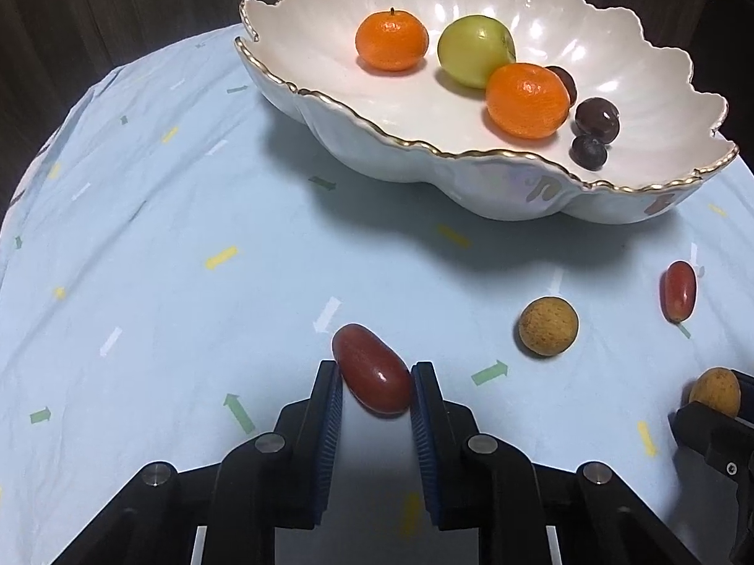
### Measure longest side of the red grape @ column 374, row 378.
3.6 cm

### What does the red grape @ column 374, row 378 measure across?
1.9 cm

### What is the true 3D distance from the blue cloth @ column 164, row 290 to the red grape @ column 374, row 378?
10.0 cm

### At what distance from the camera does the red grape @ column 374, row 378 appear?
11.6 cm

